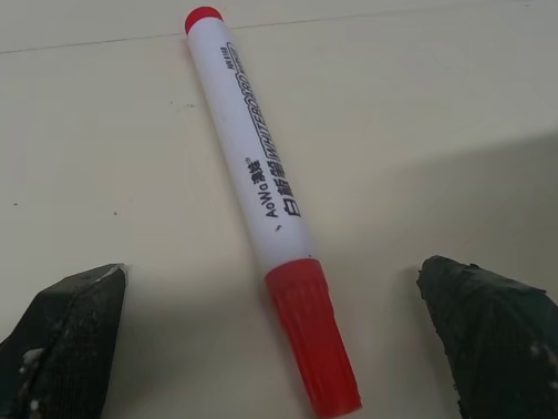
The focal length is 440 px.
How far off is the red marker from whoever took this picture (inches)? A rough figure will do.
around 4 inches

Does the red marker measure wider than 0.91 inches across?
no

